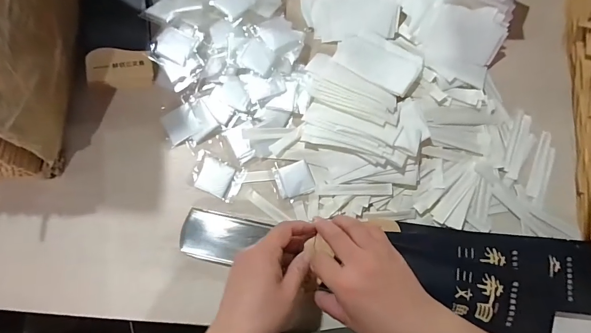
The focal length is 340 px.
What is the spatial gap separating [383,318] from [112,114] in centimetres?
38.5

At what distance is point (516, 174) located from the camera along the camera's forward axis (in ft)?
1.411

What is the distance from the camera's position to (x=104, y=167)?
1.375 feet

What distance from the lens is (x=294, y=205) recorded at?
0.417m

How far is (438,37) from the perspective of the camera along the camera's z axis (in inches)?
17.40

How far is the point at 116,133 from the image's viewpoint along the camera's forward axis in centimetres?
42.4

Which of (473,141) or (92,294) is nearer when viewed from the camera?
(92,294)

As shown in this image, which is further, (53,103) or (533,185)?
(533,185)

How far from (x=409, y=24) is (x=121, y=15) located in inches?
14.30

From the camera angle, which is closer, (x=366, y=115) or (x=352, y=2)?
(x=366, y=115)

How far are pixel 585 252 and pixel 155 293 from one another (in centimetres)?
50.3

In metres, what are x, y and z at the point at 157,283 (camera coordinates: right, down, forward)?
(-0.160, 0.135, 0.397)

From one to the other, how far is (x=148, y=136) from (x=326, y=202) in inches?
9.19

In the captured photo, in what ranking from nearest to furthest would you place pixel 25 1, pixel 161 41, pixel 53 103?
pixel 25 1 → pixel 53 103 → pixel 161 41

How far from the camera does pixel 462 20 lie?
0.432 m

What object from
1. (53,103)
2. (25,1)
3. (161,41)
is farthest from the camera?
(161,41)

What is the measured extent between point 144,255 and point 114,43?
10.05 inches

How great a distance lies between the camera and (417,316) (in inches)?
11.99

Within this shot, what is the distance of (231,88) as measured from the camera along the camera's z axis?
0.430 m

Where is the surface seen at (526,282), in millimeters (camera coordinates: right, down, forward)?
(252, 126, 373)

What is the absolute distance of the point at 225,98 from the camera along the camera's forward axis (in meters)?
0.430

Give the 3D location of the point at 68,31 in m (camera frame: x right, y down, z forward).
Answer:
(-0.261, -0.155, 0.393)

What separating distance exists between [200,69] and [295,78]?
118 mm
